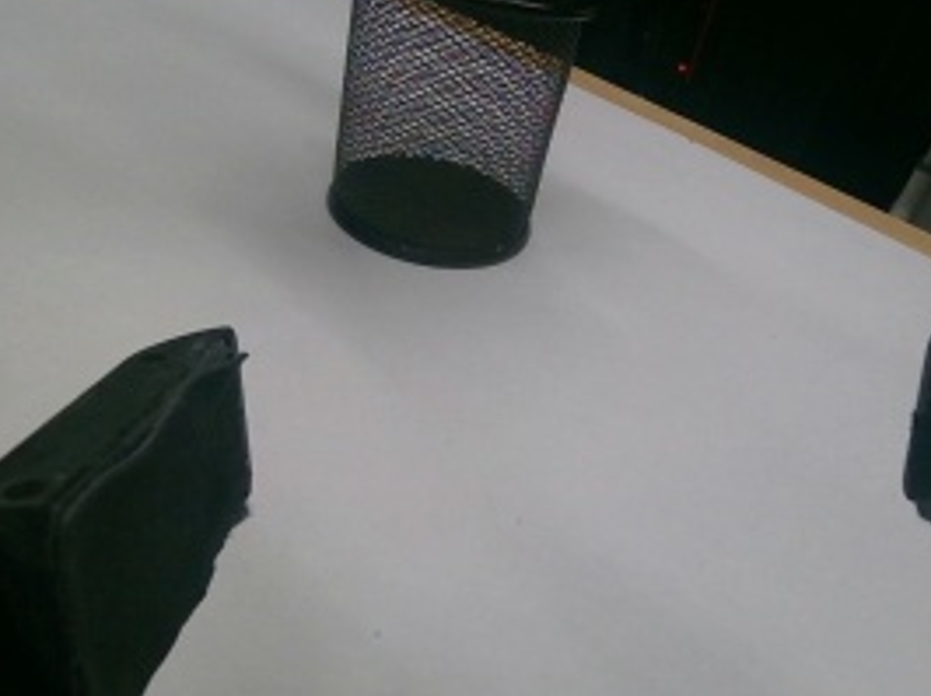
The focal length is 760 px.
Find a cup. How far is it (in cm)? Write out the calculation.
Position in the image: (456, 103)
Edge pixels: (345, 77), (552, 129)
Size in pixels = √((552 - 345)² + (129 - 77)²) = 213 px
Physical size ≈ 7.5 cm
Distance from the camera = focal length × physical size / size in pixels = 760 × 7.5 / 213 = 26.8 cm
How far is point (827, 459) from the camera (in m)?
0.24
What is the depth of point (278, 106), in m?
0.37
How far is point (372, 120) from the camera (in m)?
0.26
